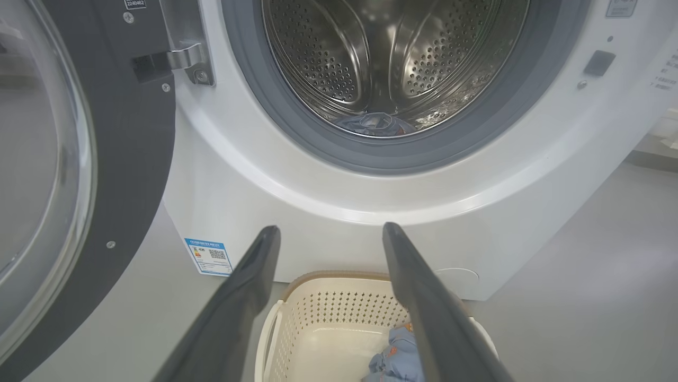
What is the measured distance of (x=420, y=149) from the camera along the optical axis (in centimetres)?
32.1

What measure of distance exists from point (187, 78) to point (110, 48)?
8.7 cm

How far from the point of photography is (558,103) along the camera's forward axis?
0.870 ft

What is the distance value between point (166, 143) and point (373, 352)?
1.448 feet

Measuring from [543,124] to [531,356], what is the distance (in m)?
0.415

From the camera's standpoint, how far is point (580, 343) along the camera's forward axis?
18.19 inches

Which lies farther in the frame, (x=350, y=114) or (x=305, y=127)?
(x=350, y=114)

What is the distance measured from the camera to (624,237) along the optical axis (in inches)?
27.30

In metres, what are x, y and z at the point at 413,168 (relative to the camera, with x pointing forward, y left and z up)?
(0.328, -0.092, 0.020)

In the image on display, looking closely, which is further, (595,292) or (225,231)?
(595,292)

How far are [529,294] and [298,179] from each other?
54.6 centimetres

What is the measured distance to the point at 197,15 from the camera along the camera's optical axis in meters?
0.219

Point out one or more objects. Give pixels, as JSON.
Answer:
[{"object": "round black-rimmed glass door", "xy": [132, 159]}]

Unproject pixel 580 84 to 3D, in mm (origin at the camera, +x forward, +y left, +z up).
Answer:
(250, -239, 101)

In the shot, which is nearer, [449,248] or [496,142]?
[496,142]

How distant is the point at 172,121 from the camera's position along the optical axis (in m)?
0.230

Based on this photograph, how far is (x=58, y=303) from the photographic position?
190 mm

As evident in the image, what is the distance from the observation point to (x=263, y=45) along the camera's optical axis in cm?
24.9
